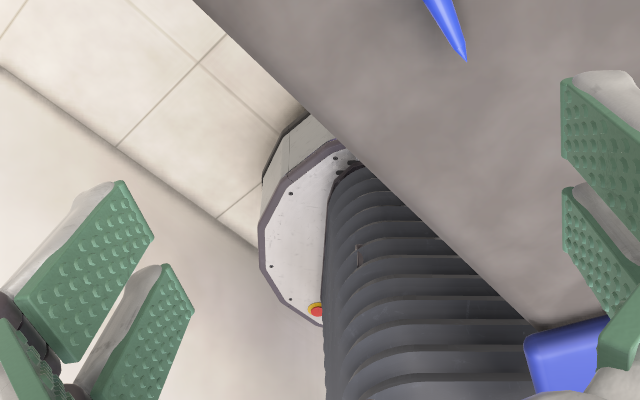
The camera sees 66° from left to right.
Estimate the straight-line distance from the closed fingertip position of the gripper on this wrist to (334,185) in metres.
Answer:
0.745

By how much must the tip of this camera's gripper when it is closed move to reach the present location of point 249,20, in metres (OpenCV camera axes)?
(-0.040, -0.086, 0.088)

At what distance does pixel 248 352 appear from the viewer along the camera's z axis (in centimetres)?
109.1

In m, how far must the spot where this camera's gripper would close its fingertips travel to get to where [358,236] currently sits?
0.603

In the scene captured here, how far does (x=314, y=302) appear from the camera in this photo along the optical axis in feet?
3.596

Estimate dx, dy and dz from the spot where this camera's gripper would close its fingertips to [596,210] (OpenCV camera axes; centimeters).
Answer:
(5.8, -0.1, -2.0)

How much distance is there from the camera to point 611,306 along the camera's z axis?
0.361 feet

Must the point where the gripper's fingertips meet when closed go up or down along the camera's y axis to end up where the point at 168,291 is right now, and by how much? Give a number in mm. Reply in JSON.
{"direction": "down", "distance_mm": 23}

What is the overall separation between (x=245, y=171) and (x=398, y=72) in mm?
968

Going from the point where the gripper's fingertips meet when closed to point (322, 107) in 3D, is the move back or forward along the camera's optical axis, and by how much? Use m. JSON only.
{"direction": "forward", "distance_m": 0.118}

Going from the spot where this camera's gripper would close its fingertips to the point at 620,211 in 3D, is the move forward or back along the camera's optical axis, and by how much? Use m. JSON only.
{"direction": "back", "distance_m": 0.039}

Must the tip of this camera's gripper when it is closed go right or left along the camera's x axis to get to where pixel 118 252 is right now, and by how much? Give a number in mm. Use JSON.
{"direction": "left", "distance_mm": 59}

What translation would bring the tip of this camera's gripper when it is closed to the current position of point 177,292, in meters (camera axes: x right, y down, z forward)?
(-0.051, 0.024, 0.013)

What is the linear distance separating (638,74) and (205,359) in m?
0.920

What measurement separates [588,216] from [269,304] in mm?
1178

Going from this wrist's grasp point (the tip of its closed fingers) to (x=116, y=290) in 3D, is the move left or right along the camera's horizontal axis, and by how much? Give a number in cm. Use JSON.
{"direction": "left", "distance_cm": 5.8}

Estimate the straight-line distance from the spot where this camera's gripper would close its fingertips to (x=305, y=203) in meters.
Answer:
0.786

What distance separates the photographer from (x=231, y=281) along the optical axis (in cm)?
118.4

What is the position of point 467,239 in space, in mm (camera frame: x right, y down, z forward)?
(95, 25, 314)

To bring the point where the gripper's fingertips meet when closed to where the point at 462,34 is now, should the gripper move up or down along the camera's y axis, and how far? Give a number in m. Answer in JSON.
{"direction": "up", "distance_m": 0.077}
